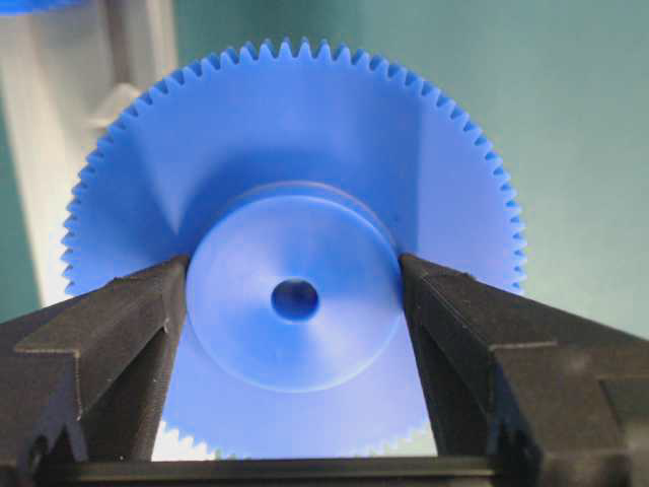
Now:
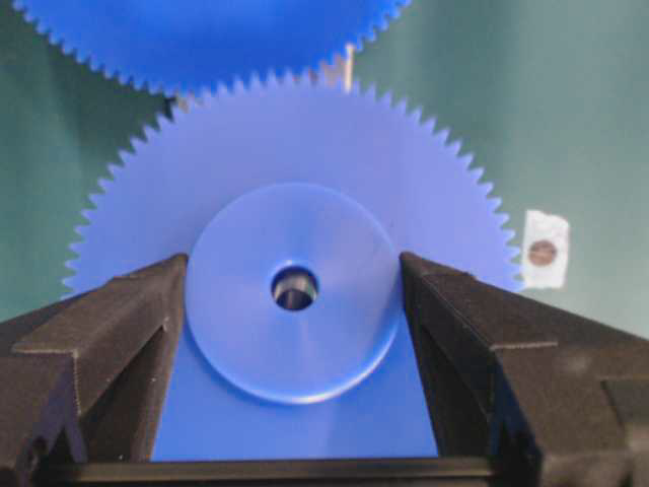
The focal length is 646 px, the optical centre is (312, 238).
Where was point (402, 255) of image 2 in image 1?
moved
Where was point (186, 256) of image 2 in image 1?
moved
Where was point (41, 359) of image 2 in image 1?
on the gripper
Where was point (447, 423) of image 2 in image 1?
on the gripper
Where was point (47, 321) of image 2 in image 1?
on the gripper
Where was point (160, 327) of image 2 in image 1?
on the gripper
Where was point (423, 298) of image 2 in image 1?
on the gripper
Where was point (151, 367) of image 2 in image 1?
on the gripper
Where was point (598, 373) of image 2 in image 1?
on the gripper
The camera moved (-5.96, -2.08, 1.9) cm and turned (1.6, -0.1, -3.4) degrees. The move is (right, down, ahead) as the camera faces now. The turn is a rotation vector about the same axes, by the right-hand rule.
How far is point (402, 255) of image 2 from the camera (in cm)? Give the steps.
Same point in image 1: it moved, so can't triangulate
Depth ≈ 15.9 cm
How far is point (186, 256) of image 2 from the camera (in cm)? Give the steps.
Same point in image 1: it moved, so can't triangulate
Depth ≈ 15.9 cm
